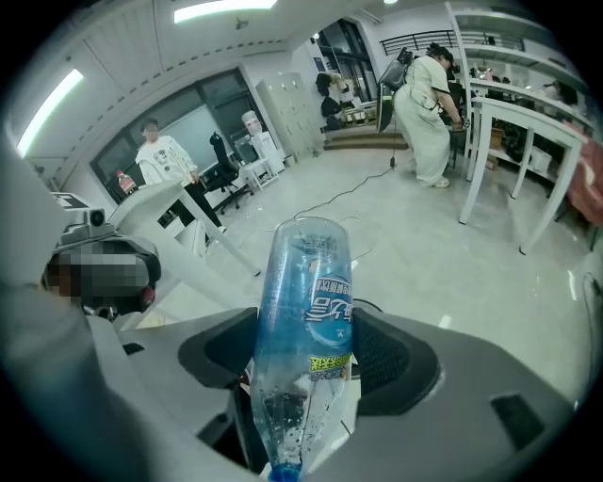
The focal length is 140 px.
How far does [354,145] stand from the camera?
90.75 inches

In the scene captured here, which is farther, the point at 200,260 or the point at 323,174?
the point at 323,174

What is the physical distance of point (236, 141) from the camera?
102.95 inches

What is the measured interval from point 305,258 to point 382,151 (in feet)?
8.519

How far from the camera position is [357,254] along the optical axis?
0.827 meters

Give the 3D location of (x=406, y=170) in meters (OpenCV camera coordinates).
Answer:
(1.130, -0.761, 1.269)

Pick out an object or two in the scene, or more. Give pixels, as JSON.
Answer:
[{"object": "clear blue plastic bottle", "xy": [306, 302]}]

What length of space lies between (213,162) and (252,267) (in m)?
2.869

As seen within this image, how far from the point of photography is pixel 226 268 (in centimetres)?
119.1

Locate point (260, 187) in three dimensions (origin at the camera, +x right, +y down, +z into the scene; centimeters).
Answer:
(-71.8, -89.7, 229.6)

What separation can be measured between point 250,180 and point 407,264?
282.5cm

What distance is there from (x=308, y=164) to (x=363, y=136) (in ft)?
4.093

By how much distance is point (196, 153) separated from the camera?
2242 mm

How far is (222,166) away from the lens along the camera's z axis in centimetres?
186.7

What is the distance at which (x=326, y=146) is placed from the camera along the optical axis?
9.274ft

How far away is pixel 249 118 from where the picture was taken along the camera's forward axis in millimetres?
2017

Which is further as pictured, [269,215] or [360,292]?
[269,215]

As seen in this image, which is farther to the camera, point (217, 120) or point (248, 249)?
point (217, 120)
